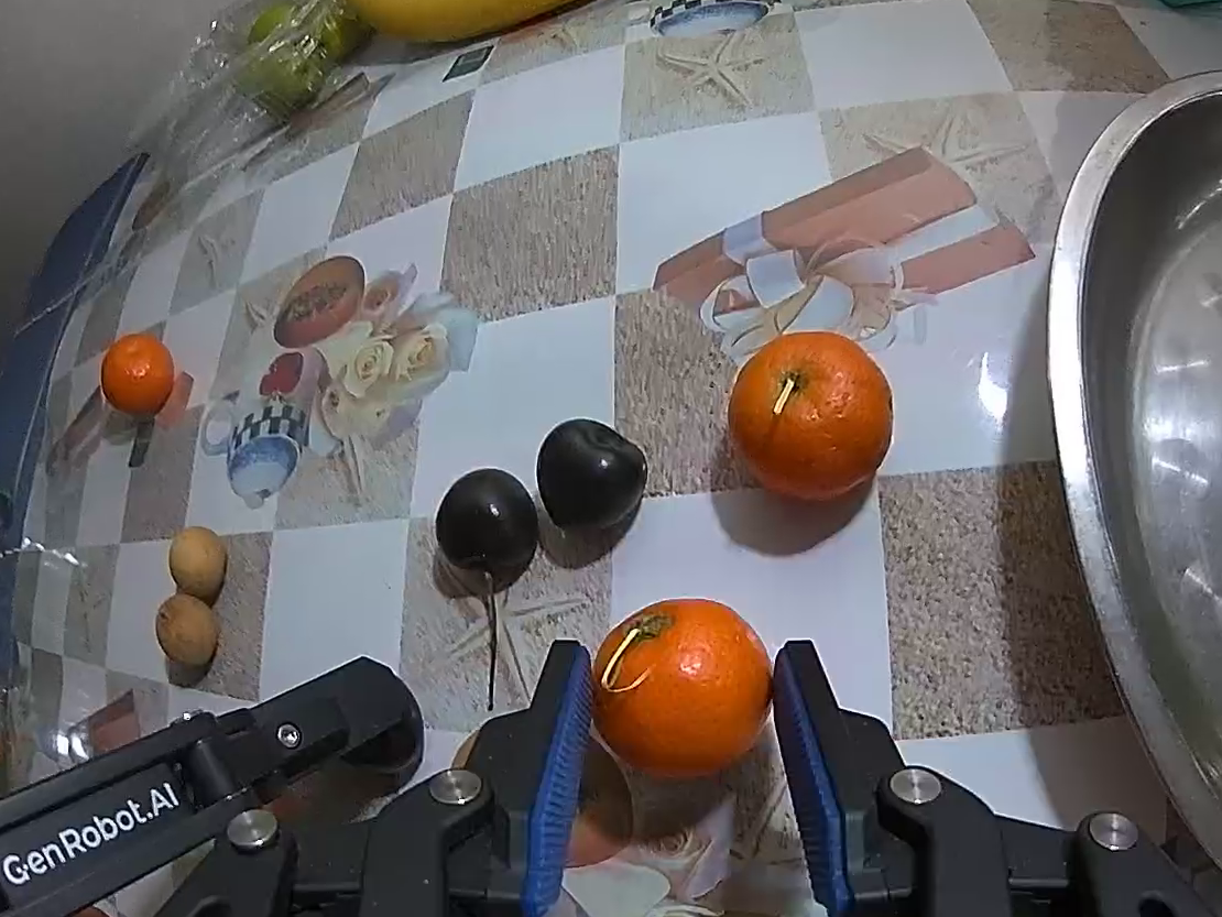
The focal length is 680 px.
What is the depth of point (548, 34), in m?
0.245
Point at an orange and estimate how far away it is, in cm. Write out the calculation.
Position in the image: (809, 408)
Opposite edges: (770, 341), (854, 487)
Span in the image = √((854 - 770)² + (487 - 341)²) = 168 px
Real span ≈ 3.6 cm
Distance from the camera = focal length × real span / span in the image = 680 × 3.6 / 168 = 14.6 cm
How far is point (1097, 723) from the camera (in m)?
0.123
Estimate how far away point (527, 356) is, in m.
0.194
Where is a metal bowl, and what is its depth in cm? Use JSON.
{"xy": [1207, 318], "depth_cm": 13.6}
